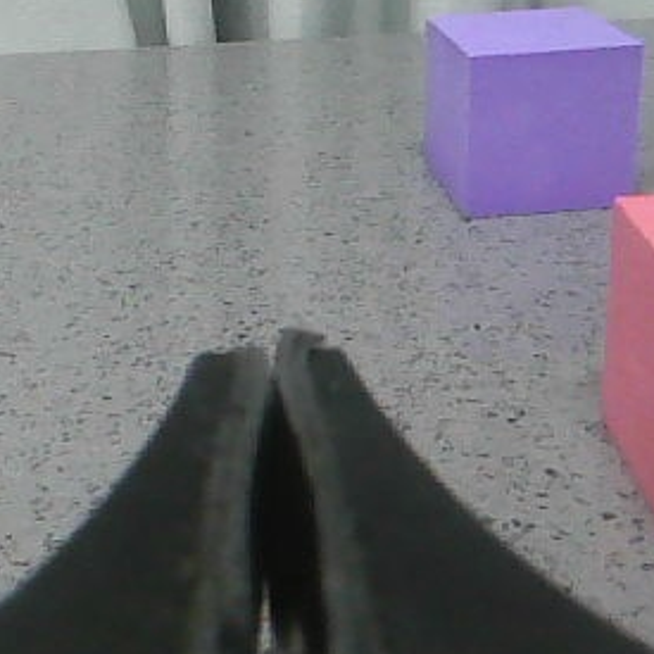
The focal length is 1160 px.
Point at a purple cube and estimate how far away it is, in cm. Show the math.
Pixel: (531, 124)
Opposite edges: (426, 111), (638, 111)
Apparent size = 638 - 426 = 212 px
True size: about 7.9 cm
Distance from the camera = focal length * true size / apparent size = 1160 * 7.9 / 212 = 43.2 cm
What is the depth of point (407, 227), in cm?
40.6
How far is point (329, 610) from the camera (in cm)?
7.4
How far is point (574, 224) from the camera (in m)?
0.40
